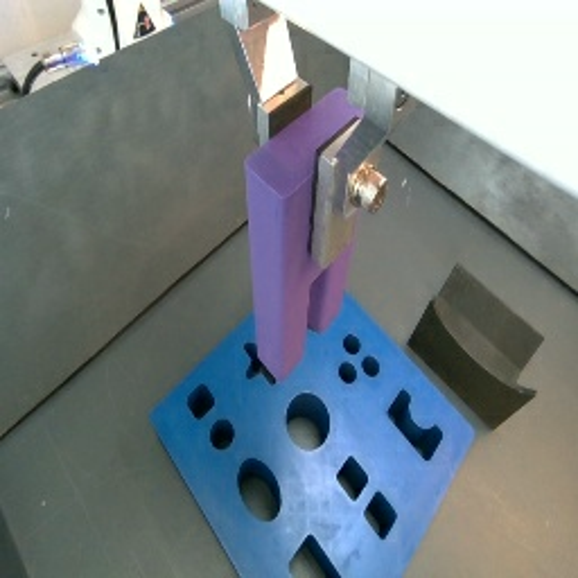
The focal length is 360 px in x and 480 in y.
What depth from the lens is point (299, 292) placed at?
6.29 inches

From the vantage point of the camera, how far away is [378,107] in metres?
0.10

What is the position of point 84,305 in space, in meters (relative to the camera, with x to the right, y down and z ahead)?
(-0.216, 0.012, 0.384)

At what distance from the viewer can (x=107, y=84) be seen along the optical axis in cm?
33.5

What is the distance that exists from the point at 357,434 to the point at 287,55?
0.28m

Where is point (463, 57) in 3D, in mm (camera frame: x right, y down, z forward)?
(33, -32, 63)

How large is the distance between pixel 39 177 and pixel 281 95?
0.28m

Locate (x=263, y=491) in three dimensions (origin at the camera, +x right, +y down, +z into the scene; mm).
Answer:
(-19, 151, 356)

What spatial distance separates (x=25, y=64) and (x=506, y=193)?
0.80 meters

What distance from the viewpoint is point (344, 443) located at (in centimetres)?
33.4

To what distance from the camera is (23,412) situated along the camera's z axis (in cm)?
36.8

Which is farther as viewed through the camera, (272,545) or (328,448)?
(328,448)

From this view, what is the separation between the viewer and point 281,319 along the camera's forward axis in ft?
0.53

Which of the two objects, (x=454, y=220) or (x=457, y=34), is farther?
(x=454, y=220)

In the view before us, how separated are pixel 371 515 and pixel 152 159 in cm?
36.5

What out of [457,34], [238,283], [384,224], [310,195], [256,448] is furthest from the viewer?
[384,224]

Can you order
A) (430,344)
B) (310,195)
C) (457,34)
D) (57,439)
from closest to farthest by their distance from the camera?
(457,34)
(310,195)
(57,439)
(430,344)

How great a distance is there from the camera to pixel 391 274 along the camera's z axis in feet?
1.62

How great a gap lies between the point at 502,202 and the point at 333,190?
52.6cm

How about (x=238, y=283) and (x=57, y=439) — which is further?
(x=238, y=283)

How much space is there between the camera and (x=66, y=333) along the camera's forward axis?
377mm

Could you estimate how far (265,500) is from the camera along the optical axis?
353 mm

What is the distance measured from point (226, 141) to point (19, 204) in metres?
0.24
